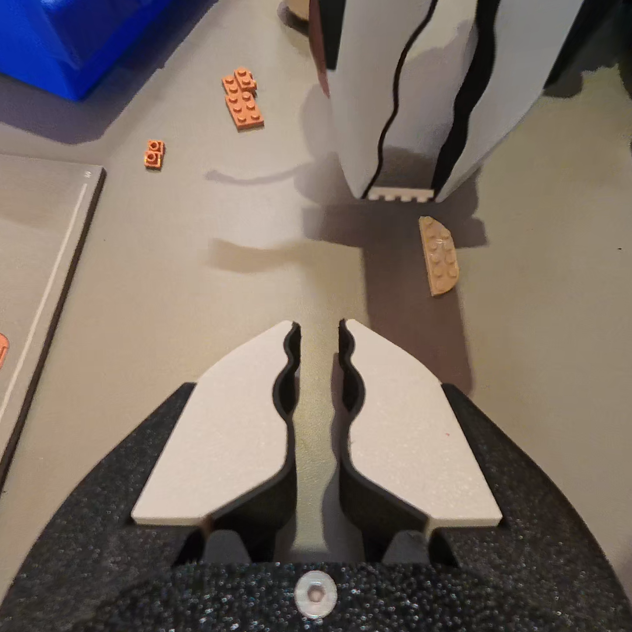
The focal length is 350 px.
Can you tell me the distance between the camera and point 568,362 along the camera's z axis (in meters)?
0.17

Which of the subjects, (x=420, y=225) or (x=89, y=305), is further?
(x=420, y=225)

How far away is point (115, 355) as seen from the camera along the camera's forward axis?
153mm

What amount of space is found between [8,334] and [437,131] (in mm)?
254

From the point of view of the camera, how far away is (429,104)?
245 millimetres

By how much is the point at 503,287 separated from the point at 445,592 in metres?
0.17

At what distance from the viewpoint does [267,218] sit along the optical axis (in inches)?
7.61

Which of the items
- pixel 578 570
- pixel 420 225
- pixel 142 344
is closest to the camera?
pixel 578 570

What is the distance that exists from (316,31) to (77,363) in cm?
17.1

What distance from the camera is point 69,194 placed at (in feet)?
0.60

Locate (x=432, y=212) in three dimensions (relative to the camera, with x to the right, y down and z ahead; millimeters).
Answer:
(66, -57, 207)

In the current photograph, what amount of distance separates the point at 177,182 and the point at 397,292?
0.427 ft

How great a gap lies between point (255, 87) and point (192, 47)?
0.06m

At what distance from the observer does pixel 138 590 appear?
0.150ft

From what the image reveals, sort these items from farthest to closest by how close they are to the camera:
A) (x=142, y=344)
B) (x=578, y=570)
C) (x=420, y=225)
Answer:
(x=420, y=225) → (x=142, y=344) → (x=578, y=570)

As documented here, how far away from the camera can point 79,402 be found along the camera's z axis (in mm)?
143

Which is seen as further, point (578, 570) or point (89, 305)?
point (89, 305)

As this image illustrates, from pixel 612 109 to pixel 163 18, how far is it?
1.021 ft

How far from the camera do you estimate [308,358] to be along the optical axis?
0.16 meters

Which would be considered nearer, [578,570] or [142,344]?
[578,570]

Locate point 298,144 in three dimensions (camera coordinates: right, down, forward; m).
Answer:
(-0.010, -0.098, 0.218)

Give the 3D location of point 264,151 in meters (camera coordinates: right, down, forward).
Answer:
(-0.029, -0.092, 0.213)

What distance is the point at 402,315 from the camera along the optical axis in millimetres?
176
